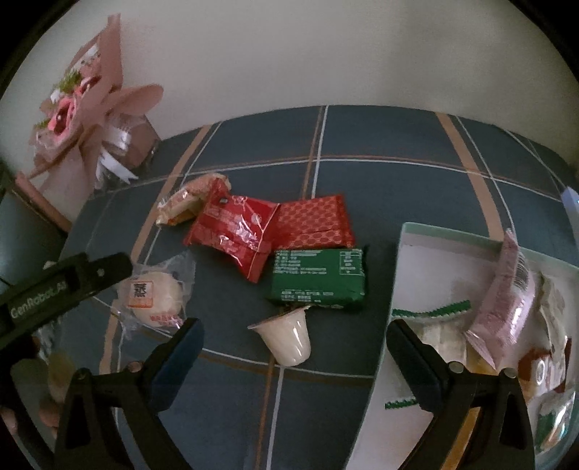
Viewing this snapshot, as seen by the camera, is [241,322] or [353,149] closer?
[241,322]

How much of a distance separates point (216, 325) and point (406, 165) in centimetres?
26.0

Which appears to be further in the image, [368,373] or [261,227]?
[261,227]

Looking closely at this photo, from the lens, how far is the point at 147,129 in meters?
0.35

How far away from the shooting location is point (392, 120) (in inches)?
10.34

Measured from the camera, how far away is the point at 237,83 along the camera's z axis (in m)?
0.29

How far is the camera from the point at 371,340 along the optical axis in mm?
150

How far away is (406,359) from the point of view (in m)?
0.08

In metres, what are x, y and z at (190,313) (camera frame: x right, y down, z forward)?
(-0.099, 0.058, 0.192)

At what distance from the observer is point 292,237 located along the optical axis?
19.4 cm

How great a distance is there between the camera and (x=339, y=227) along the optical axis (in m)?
0.19

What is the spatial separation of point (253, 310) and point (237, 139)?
0.875 feet

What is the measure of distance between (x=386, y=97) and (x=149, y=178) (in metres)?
0.43

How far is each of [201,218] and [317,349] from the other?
0.15m

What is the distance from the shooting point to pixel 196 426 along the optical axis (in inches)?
5.47

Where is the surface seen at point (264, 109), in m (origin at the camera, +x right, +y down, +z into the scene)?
(-0.051, -0.256, 0.334)

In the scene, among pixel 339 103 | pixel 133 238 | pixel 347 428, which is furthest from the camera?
pixel 339 103

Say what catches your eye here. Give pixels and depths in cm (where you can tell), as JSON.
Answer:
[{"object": "white box", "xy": [405, 275], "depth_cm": 16.3}, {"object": "small white jelly cup", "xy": [288, 334], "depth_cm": 13.8}, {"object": "red packs", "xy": [235, 231], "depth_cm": 17.5}, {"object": "pink wrapped bouquet", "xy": [83, 109]}]
